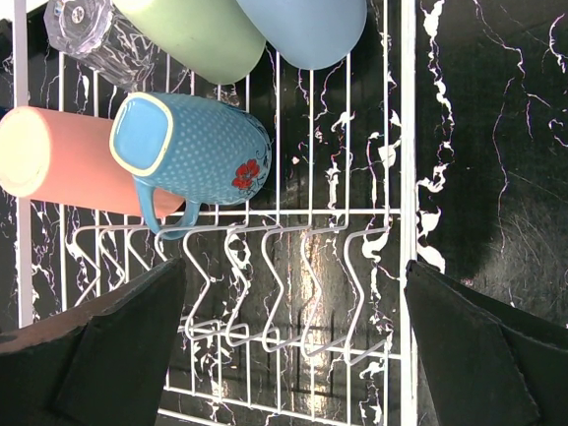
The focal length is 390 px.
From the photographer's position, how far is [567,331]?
7.7cm

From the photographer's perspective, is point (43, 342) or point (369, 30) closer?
point (43, 342)

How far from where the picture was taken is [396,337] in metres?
0.307

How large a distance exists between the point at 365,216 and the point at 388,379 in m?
0.135

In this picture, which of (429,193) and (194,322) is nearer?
(429,193)

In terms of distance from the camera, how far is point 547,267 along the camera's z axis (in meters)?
0.266

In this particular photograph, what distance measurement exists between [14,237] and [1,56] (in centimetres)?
23.0

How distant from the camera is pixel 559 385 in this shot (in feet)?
0.194

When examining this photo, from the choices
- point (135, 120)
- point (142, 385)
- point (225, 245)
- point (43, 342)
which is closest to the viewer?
point (43, 342)

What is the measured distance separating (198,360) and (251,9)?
0.316 m

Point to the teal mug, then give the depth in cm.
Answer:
[200,144], 25.2 cm

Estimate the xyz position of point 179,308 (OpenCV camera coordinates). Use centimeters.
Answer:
(-3.9, 3.6, 14.4)

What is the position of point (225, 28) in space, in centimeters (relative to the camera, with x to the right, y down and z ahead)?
(-4.1, -13.1, 27.6)

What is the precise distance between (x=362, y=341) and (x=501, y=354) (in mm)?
256

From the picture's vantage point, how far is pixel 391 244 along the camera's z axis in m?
0.309

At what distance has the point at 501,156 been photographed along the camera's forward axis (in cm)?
27.8

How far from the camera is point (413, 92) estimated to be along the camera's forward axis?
0.991 ft

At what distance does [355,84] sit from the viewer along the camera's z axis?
32.1 cm
